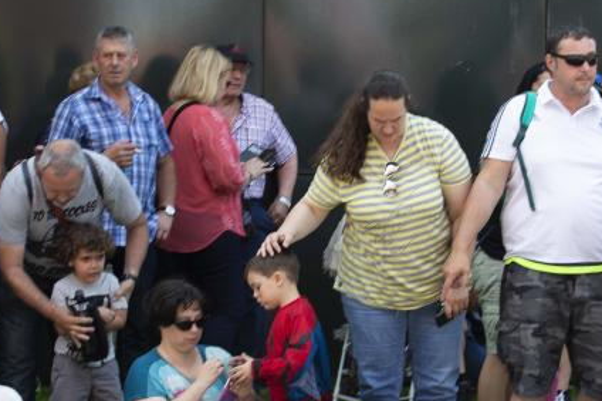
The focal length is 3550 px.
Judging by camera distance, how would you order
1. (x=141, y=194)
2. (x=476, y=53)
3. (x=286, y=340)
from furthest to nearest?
(x=476, y=53)
(x=141, y=194)
(x=286, y=340)

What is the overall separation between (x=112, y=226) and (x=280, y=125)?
278 cm

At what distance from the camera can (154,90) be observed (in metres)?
21.5

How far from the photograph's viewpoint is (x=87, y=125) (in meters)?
18.6

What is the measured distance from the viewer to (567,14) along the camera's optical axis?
21.9m

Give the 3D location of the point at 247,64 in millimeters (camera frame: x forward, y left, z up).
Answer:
(20203, 303, 772)

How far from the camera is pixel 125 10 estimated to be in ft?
70.6

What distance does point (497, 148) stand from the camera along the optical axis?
15715mm

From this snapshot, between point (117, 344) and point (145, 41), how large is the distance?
10.1ft

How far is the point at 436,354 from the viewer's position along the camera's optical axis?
1593 centimetres

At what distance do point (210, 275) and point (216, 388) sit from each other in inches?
130

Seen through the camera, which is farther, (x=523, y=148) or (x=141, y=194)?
(x=141, y=194)

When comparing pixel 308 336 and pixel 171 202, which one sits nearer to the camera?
pixel 308 336

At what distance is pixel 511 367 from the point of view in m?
15.8

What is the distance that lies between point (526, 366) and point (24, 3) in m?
6.61

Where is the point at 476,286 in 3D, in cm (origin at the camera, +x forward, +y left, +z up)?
(1823, -90, -44)

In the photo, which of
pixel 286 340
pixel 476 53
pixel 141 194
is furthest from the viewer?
pixel 476 53

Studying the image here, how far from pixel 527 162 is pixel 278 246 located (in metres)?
1.20

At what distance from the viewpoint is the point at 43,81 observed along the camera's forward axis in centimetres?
2139

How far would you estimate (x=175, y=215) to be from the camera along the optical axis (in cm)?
1884

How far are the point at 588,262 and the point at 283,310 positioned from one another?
1.37 metres

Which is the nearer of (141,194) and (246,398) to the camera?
(246,398)

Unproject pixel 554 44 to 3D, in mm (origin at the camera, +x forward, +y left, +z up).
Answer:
(15732, -1124, 689)
